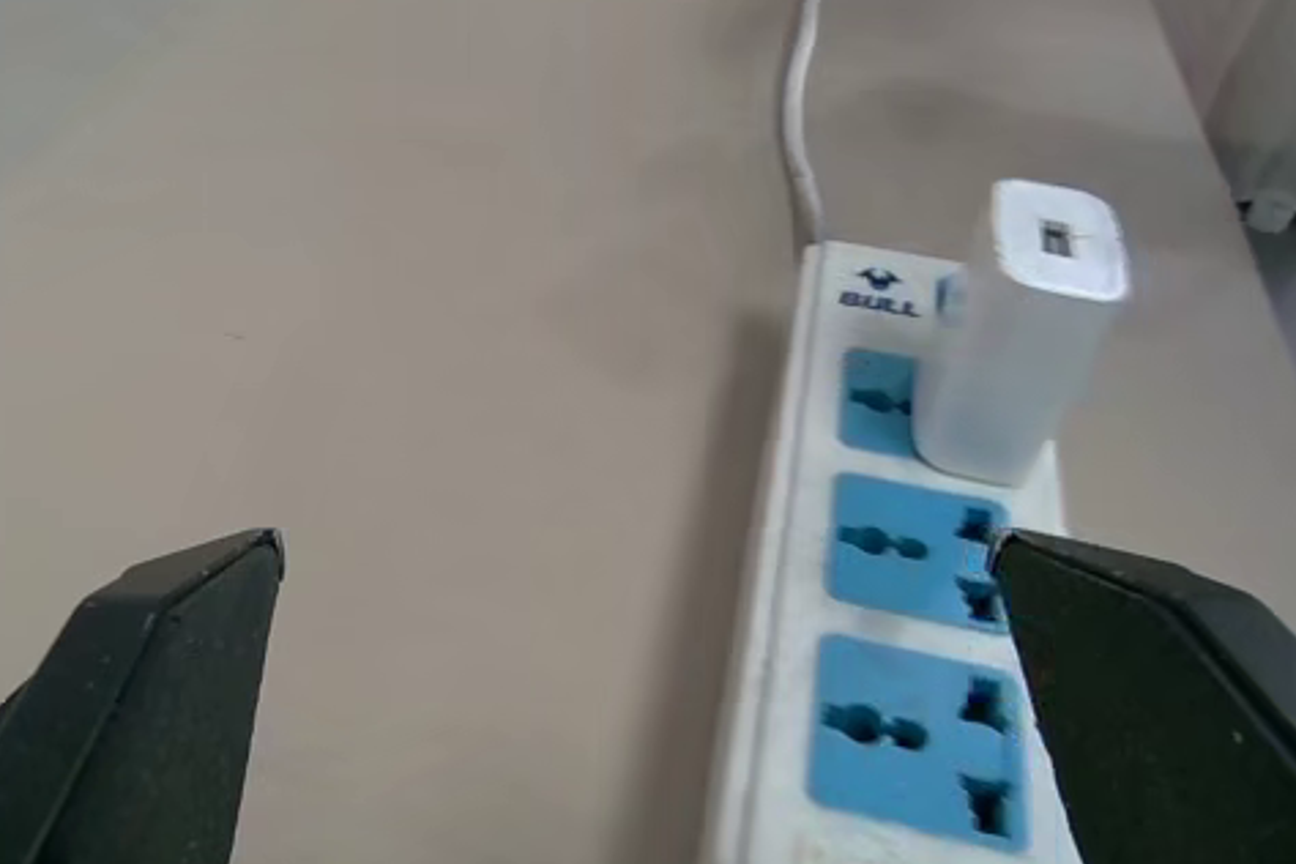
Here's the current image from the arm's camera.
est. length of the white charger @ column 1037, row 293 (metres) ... 0.058
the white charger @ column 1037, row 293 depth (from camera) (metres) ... 0.184
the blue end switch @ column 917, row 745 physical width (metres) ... 0.032
